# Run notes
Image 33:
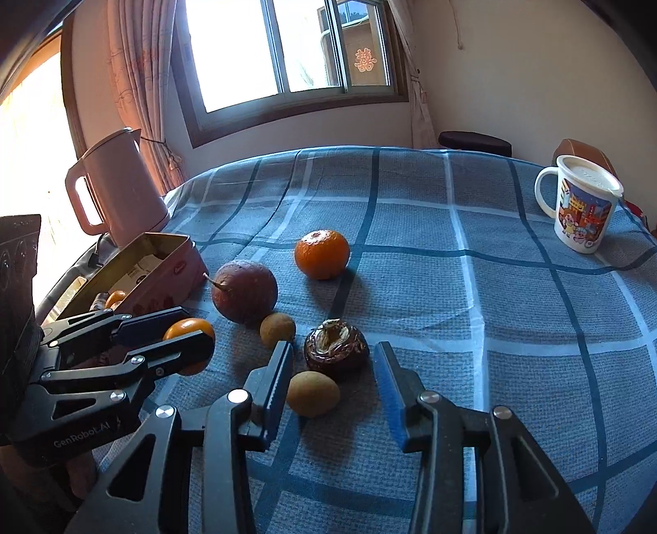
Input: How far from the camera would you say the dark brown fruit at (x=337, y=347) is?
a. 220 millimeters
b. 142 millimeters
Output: b. 142 millimeters
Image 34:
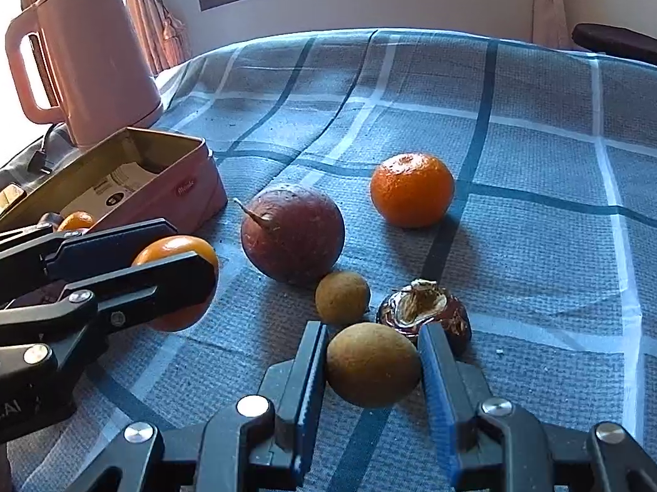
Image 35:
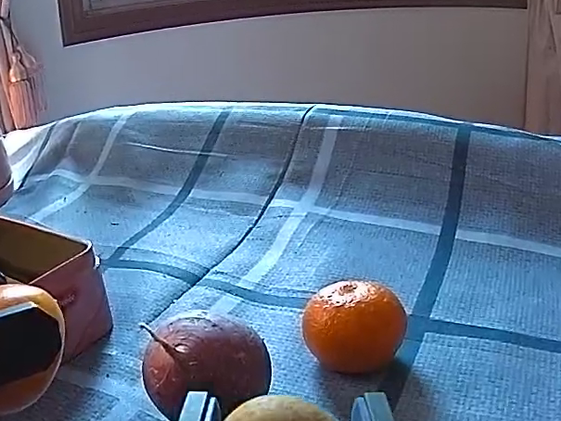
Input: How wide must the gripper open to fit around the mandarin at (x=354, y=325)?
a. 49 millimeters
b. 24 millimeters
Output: a. 49 millimeters
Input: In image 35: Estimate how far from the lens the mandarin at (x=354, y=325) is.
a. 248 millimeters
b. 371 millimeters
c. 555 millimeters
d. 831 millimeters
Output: a. 248 millimeters
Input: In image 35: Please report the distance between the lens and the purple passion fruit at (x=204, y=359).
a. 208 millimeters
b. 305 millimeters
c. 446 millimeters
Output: a. 208 millimeters
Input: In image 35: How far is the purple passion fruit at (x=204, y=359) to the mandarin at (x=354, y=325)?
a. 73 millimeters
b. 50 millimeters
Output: a. 73 millimeters
